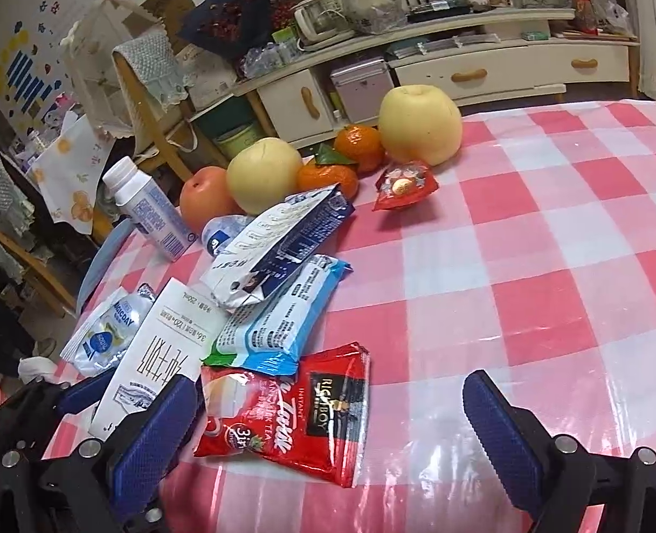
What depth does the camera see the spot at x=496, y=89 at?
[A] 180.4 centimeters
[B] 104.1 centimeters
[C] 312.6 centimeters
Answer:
[B] 104.1 centimeters
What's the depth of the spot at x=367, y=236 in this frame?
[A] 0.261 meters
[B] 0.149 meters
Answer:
[A] 0.261 meters
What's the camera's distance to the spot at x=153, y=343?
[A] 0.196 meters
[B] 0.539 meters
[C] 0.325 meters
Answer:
[A] 0.196 meters
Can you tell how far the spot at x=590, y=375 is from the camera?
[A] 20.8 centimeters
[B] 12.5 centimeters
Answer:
[B] 12.5 centimeters
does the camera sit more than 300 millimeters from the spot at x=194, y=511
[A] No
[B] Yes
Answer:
[A] No
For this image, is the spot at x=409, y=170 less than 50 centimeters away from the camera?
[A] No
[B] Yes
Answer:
[B] Yes
